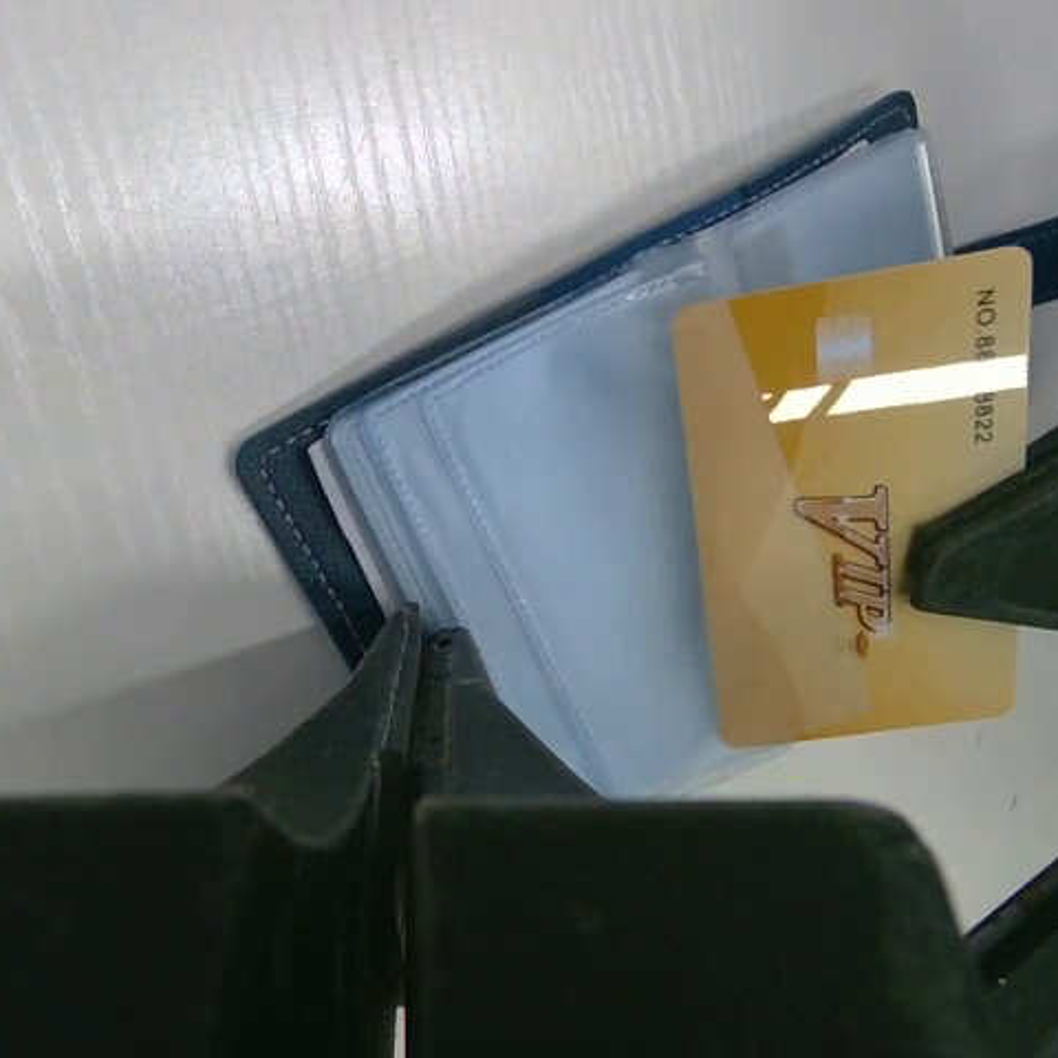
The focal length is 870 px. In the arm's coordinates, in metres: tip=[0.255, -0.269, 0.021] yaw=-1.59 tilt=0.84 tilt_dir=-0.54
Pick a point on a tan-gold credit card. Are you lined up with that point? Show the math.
Tan-gold credit card: at (854, 406)
Where the gripper would land if lowered straight down: (416, 636)
Offset right in the picture: about 0.060 m
Offset up in the picture: about 0.041 m
Picture right, in the arm's axes = (cos(yaw), sin(yaw)) = (cos(-1.59), sin(-1.59)) = (-0.019, -1.000)
Picture up, in the arm's axes = (-sin(yaw), cos(yaw)) = (1.000, -0.019)
Move = offset right * picture right + offset up * picture up = 0.060 * (-0.019, -1.000) + 0.041 * (1.000, -0.019) = (0.040, -0.061) m
Goal = tip + move = (0.255, -0.269) + (0.040, -0.061) = (0.295, -0.330) m
Distance to move = sqrt(0.040^2 + (-0.061)^2) = 0.073 m
Lined up (within 0.02 m)? 0.073 >= 0.02, so no
